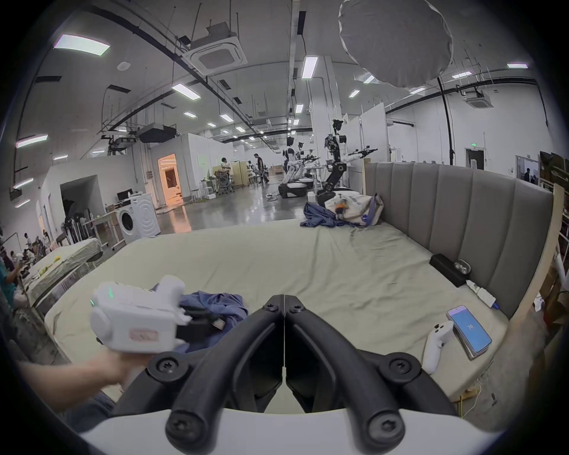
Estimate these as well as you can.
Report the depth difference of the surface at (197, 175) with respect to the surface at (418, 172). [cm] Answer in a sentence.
The surface at (197, 175) is farther from the camera than the surface at (418, 172) by 553.6 cm.
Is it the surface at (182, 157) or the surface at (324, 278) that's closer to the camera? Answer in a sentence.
In this photo, of the surface at (182, 157) and the surface at (324, 278), the one closer to the camera is the surface at (324, 278).
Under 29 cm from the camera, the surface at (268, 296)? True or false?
false
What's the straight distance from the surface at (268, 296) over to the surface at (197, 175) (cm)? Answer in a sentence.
The Euclidean distance from the surface at (268, 296) to the surface at (197, 175) measures 700.6 cm.
